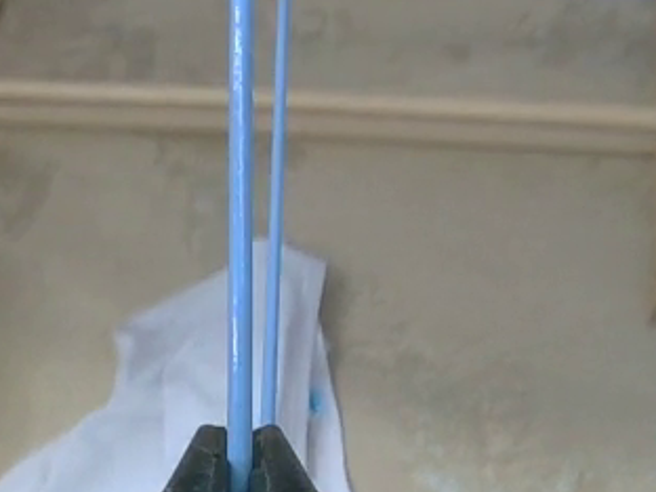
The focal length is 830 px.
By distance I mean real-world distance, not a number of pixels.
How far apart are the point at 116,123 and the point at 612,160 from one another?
0.395m

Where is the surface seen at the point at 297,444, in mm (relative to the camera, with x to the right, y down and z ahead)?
(-21, 136, 555)

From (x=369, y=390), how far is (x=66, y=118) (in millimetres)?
355

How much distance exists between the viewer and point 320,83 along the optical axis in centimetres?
71.0

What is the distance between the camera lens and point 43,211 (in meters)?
0.685

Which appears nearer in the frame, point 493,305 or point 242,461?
point 242,461

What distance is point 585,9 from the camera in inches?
27.95

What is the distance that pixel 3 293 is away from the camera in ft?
2.143

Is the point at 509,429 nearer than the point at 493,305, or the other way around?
the point at 509,429

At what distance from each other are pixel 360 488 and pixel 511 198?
0.244 meters

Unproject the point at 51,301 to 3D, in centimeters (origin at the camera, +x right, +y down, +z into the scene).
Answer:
(-22.1, 4.4, 64.4)

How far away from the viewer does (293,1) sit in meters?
0.754

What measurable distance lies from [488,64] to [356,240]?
0.610 feet

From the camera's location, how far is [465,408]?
0.567 m

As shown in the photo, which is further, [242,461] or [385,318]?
[385,318]

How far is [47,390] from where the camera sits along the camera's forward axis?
609 mm

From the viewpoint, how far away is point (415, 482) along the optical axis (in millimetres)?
547

